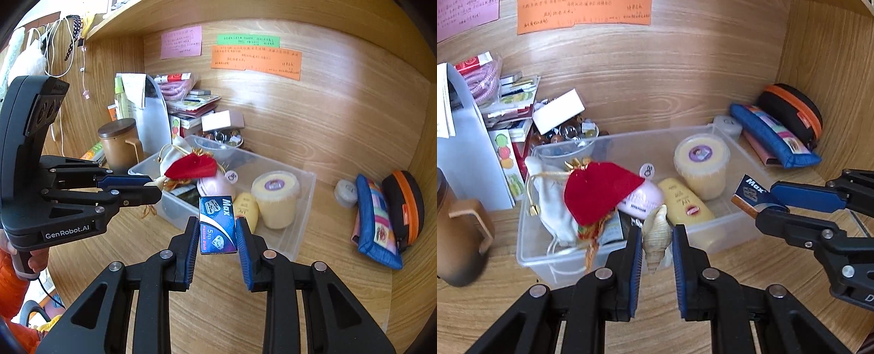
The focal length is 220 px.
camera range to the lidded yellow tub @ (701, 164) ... 25 cm
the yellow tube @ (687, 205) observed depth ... 25 cm
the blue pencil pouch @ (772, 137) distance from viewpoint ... 34 cm
